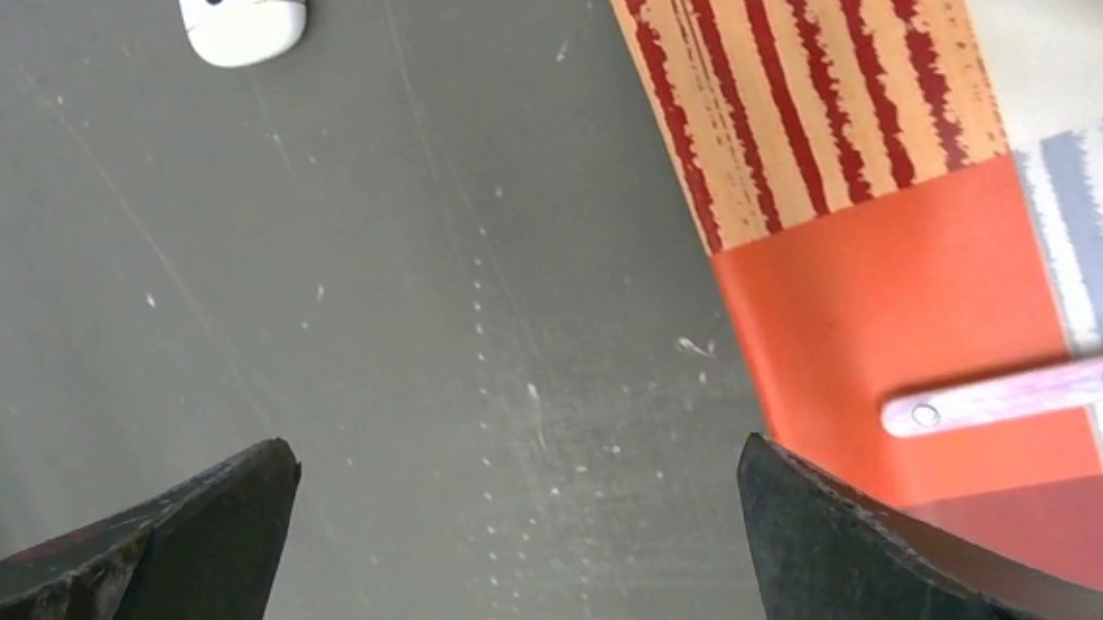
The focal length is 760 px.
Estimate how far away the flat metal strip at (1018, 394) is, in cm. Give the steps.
True size ≈ 1.3 cm
Edge pixels: (1014, 372), (1023, 418)
Apparent size = √((1023 - 1014)² + (418 - 372)²) = 47 px
Distance = focal length × true size / apparent size = 760 × 1.3 / 47 = 21.0 cm
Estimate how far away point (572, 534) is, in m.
0.294
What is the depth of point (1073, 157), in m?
0.190
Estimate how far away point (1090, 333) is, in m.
0.198
